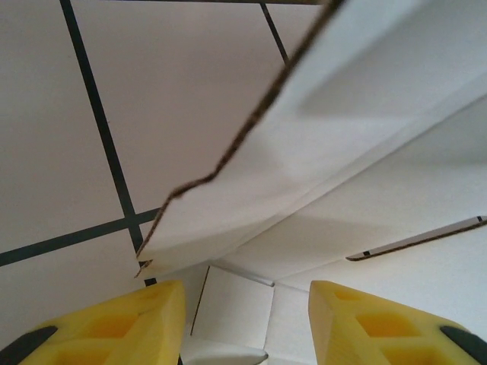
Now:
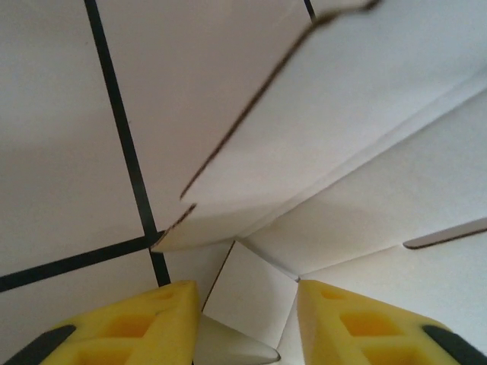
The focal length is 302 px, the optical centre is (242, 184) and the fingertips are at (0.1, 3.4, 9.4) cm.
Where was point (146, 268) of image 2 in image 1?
[126, 253]
